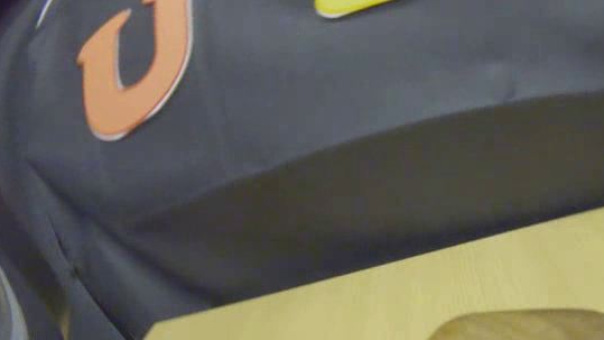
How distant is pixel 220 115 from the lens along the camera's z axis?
0.501m

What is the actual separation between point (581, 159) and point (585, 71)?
0.131 meters

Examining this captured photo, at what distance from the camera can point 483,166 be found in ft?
1.339

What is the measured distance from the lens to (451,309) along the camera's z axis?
1.041 ft

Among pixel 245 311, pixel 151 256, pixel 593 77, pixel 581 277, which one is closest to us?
pixel 581 277

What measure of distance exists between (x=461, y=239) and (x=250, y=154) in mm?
318

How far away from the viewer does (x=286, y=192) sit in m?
0.510

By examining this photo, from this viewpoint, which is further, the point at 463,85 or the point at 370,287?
the point at 370,287

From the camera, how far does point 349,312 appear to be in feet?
1.290

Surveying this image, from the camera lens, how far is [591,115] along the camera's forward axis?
0.332m

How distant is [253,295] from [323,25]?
0.498 metres

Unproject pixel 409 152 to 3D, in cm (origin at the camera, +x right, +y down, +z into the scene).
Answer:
(12.5, -2.7, 43.0)

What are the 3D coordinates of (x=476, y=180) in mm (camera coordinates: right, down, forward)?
(211, 6, 420)

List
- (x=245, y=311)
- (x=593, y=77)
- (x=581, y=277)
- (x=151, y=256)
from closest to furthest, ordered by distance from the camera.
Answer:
(x=581, y=277), (x=593, y=77), (x=245, y=311), (x=151, y=256)

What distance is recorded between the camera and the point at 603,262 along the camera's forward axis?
0.896ft

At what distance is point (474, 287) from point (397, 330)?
9.9 centimetres

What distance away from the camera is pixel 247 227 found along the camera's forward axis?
56.4 cm

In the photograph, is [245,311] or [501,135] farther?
[245,311]

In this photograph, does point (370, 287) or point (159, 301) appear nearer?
point (370, 287)

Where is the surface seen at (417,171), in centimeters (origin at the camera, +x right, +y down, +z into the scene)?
(13.9, -0.1, 43.9)

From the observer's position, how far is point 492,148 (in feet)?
1.293

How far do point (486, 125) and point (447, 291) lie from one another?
220 mm

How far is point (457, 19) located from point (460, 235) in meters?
0.322
